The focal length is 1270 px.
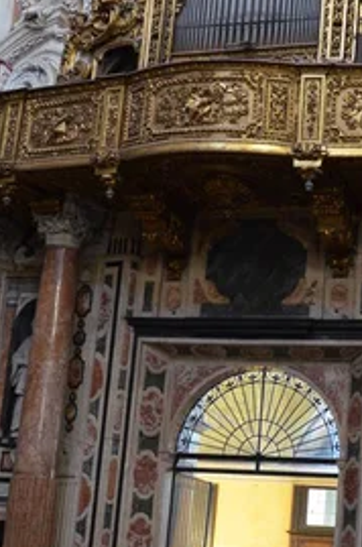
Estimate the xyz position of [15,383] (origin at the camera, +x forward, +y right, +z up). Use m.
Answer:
(16.40, -2.11, -1.40)

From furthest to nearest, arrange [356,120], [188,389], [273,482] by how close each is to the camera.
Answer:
[273,482]
[188,389]
[356,120]

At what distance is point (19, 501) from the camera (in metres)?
14.7

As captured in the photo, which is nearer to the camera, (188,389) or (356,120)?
(356,120)

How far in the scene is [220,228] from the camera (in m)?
15.7

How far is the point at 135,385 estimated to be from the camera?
15652 millimetres

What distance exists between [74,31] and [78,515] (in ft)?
20.1

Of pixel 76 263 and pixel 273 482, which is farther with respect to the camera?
pixel 273 482

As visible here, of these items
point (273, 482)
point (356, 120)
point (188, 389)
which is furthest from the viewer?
point (273, 482)

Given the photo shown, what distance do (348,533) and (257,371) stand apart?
2.38 metres

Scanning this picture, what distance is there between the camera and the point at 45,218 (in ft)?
51.2

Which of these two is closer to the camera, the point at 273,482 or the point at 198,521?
the point at 198,521

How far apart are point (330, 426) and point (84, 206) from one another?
13.0 feet

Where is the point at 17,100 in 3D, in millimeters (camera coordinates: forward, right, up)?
(15220, -1936, 2049)

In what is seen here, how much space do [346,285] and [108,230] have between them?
126 inches

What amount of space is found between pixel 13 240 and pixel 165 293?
2.35 metres

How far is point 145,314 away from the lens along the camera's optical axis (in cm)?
1577

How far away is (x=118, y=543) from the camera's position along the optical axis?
15.2m

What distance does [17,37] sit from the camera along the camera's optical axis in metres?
17.2

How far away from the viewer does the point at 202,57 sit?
49.2 ft

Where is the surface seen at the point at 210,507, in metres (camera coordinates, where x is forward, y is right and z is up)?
(16.43, 0.38, -3.01)

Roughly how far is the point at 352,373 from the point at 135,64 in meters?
4.76

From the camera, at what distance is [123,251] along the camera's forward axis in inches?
633
